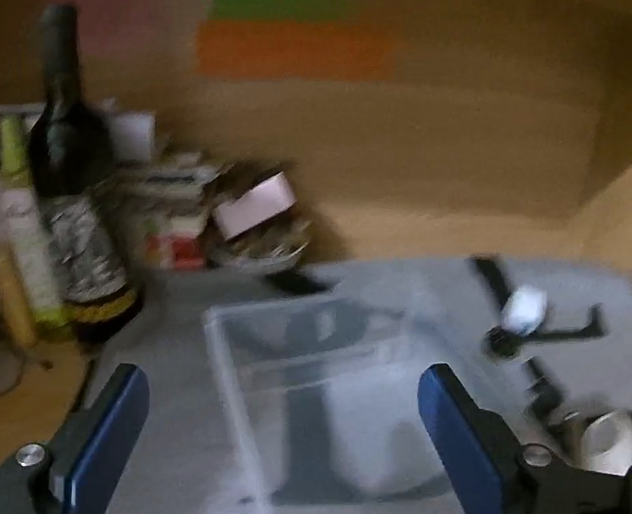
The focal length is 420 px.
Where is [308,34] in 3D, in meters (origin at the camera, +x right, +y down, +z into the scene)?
(-0.004, -0.233, 0.397)

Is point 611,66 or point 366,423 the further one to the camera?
point 611,66

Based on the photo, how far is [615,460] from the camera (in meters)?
0.215

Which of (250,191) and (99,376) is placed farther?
(250,191)

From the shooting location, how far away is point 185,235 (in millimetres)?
377

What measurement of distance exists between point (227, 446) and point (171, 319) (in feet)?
0.480

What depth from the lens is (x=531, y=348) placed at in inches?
14.69

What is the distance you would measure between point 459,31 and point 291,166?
0.831 ft

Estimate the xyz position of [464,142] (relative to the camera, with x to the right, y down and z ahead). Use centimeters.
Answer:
(18.3, -14.0, 48.0)

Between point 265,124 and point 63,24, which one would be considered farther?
point 265,124

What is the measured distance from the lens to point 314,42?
1.320 feet

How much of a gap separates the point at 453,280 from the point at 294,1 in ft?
1.145

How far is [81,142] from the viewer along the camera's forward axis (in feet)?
0.830

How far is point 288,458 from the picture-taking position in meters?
0.263

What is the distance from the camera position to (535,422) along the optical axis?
0.290 m

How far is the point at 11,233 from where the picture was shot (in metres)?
0.292

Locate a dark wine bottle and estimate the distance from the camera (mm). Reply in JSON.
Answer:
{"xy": [66, 146], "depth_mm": 246}

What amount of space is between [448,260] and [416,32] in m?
0.269
